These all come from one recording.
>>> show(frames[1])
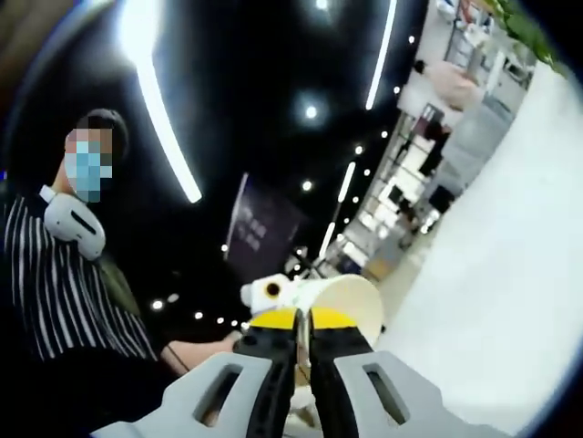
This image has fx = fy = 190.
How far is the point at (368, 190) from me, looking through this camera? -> The point at (368, 190) sits 5.61 metres from the camera.
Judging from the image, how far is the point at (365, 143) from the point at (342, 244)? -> The point at (365, 143) and the point at (342, 244) are 3.01 metres apart.
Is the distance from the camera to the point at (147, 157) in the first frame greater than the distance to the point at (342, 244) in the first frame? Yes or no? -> No.
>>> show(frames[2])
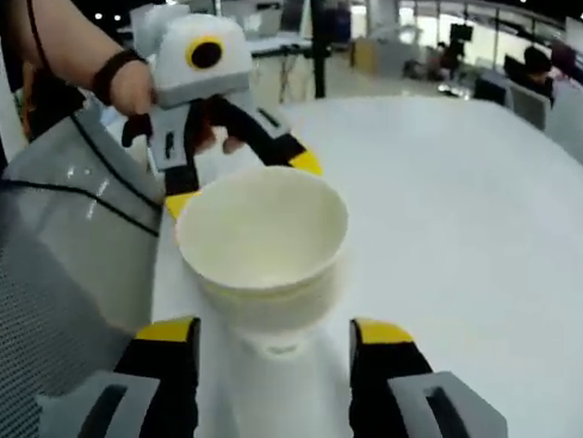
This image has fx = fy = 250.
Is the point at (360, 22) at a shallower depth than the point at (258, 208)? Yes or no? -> No.
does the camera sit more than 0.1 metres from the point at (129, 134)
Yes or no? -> Yes.
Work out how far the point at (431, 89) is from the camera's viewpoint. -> The point at (431, 89) lies at roughly 3.66 metres from the camera.
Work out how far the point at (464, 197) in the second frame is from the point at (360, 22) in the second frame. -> The 3D distance between the point at (464, 197) in the second frame and the point at (360, 22) in the second frame comes to 5.28 metres.
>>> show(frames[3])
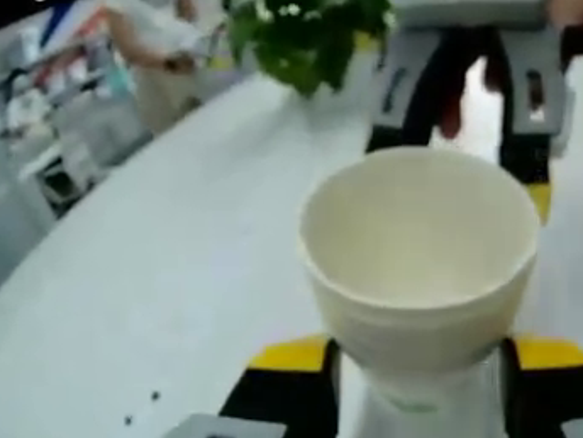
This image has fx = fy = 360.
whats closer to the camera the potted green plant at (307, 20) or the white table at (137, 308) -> Depth-wise, of the potted green plant at (307, 20) and the white table at (137, 308), the nearer is the white table.
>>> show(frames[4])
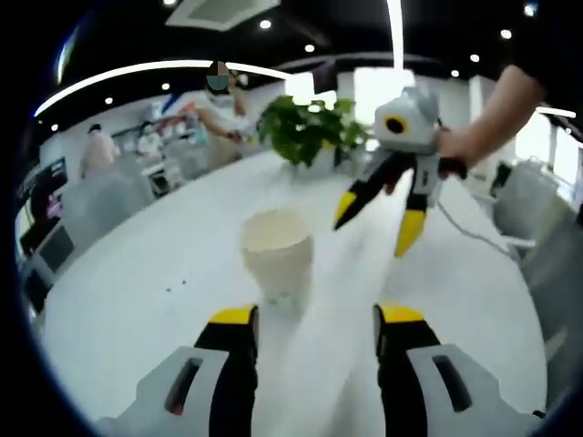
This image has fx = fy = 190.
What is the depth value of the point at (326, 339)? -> The depth of the point at (326, 339) is 0.19 metres.
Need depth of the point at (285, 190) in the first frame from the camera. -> The camera depth at the point at (285, 190) in the first frame is 3.35 metres.
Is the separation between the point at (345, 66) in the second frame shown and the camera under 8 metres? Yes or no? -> Yes.
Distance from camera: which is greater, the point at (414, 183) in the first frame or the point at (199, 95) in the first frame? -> Of the pair the point at (414, 183) in the first frame and the point at (199, 95) in the first frame, the one farther out is the point at (414, 183) in the first frame.
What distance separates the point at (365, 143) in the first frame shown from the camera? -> The camera is separated from the point at (365, 143) in the first frame shown by 4.21 metres.
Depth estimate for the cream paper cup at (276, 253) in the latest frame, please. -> The distance from the camera to the cream paper cup at (276, 253) in the latest frame comes out to 0.16 metres.
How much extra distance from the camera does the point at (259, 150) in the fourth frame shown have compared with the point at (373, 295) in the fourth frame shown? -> With the point at (373, 295) in the fourth frame shown set to zero depth, the point at (259, 150) in the fourth frame shown sits at 1.03 metres.
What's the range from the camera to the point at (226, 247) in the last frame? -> From where the picture was taken, the point at (226, 247) in the last frame is about 0.35 metres away.
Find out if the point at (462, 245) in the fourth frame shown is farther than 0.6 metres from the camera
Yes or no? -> No.
